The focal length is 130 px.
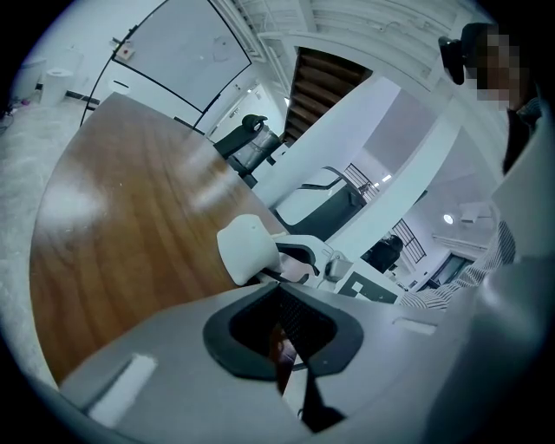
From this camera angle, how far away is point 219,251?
0.187 metres

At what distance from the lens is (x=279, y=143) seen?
2.180 m

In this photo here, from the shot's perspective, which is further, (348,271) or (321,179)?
(321,179)

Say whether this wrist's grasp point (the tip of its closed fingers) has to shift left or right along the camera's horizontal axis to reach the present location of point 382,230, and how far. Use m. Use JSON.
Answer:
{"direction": "right", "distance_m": 0.688}

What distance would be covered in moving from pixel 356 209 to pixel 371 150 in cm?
458.2

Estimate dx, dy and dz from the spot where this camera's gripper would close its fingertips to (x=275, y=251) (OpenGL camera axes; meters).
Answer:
(-0.010, 0.009, -0.070)

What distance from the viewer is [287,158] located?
1168 mm

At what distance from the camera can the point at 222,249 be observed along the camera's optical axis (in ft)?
0.605

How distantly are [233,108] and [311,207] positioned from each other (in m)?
3.289

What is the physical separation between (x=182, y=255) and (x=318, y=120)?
1.471 meters

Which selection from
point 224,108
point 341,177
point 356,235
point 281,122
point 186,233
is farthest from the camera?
point 281,122

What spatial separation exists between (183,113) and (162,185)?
330.8cm

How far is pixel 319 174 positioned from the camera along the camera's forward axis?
137.1cm

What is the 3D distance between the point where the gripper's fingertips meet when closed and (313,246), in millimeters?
96

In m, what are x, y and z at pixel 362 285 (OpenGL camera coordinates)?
(0.092, -0.071, -0.117)

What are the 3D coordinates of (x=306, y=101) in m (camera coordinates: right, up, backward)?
(0.547, 2.212, -1.901)

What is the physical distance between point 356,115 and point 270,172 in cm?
138.4

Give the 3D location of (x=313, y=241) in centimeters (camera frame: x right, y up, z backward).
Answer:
(5.7, -3.4, -19.8)

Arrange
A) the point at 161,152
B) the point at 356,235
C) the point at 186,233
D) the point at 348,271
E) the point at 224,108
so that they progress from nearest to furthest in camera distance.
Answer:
the point at 348,271
the point at 186,233
the point at 161,152
the point at 356,235
the point at 224,108

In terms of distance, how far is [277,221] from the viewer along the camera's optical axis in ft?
1.819

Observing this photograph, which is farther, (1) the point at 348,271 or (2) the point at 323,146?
(2) the point at 323,146

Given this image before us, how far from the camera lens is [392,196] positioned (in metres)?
0.700

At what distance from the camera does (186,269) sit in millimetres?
128

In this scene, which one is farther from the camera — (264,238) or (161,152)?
(161,152)

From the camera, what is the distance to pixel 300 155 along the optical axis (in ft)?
3.885

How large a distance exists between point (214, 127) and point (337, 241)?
3.678 metres

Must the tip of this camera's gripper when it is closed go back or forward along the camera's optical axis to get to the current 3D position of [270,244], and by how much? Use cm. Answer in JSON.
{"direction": "forward", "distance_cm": 6.6}
